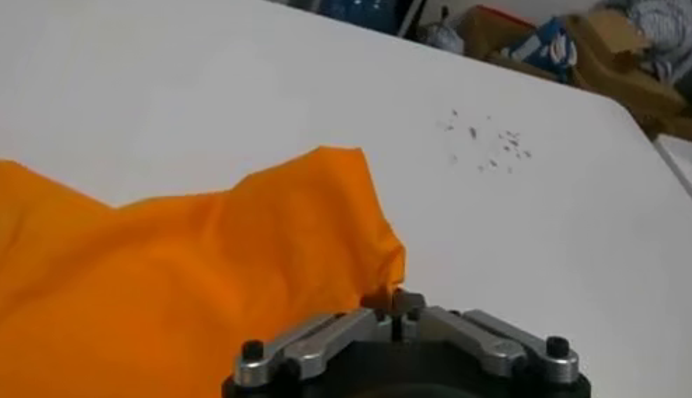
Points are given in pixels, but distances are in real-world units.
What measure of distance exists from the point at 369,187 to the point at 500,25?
80.07 inches

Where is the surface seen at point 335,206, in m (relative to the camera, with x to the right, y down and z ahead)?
(-0.005, 0.004, 0.257)

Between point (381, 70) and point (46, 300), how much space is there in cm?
37.0

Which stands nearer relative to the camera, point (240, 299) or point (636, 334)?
point (240, 299)

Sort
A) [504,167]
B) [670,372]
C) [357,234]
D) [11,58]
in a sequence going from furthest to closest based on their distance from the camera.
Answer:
[504,167], [670,372], [11,58], [357,234]

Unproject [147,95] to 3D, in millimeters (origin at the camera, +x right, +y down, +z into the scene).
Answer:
(-152, -79, 358)

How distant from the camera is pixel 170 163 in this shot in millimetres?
328

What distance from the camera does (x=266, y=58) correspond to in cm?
44.0

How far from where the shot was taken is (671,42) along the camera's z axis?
1938 millimetres

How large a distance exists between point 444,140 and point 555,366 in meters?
0.332

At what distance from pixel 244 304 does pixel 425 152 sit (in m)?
0.241

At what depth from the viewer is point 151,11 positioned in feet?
1.384

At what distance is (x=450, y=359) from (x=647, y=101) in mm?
2171

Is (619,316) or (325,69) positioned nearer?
(619,316)

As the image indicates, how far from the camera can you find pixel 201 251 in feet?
0.920

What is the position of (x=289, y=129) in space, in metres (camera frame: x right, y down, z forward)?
(-0.047, -0.059, 0.391)

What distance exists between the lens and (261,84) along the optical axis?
1.360 feet

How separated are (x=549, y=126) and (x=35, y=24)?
537mm

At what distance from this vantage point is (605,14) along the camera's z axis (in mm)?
1950

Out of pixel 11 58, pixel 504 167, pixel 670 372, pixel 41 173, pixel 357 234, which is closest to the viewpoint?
pixel 357 234

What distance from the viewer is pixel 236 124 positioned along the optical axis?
37.4cm

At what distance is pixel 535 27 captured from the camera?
2079 millimetres

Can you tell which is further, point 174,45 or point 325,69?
point 325,69
